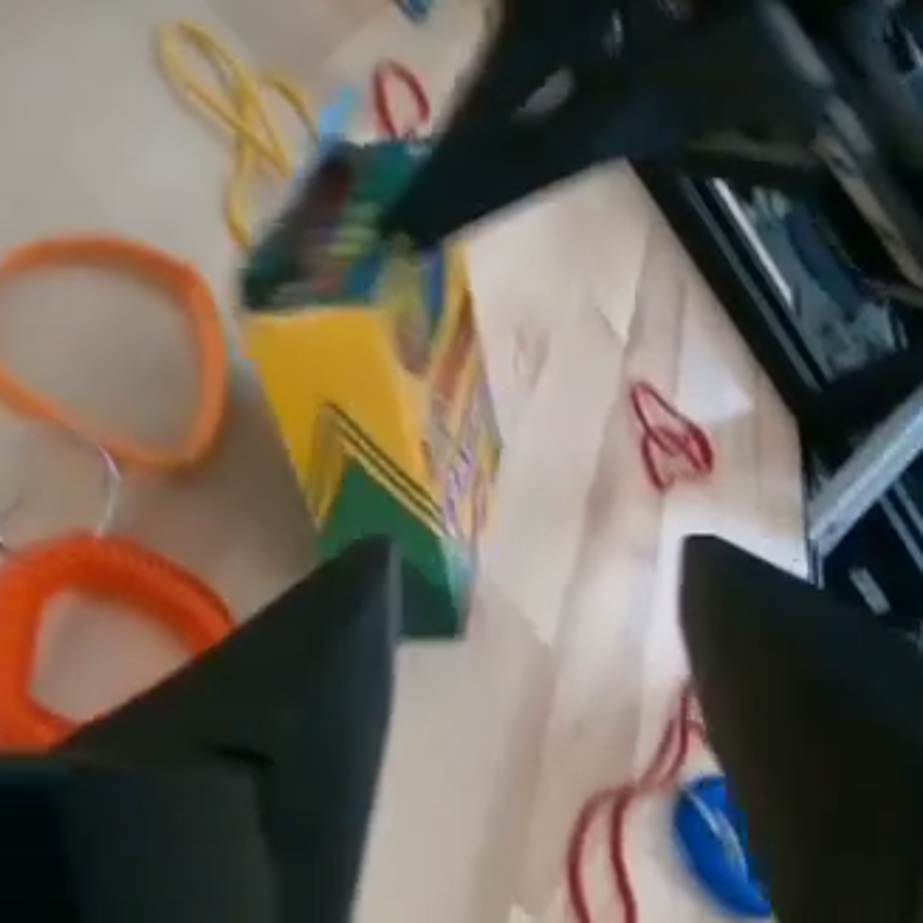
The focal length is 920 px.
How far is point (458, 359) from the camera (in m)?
0.211
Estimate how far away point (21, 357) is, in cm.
18.4
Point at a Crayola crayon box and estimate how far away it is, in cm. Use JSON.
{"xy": [357, 311], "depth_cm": 16.2}
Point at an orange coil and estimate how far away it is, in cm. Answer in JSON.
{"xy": [80, 565], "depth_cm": 17.3}
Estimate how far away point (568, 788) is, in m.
0.272
